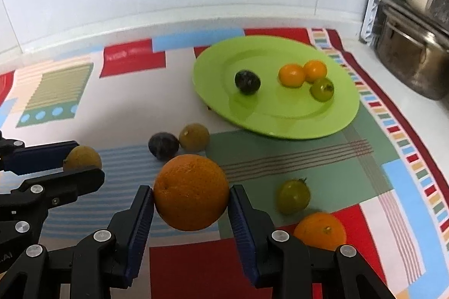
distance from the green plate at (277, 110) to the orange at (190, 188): 19 cm
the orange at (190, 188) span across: 4 cm
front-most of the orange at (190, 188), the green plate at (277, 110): the orange
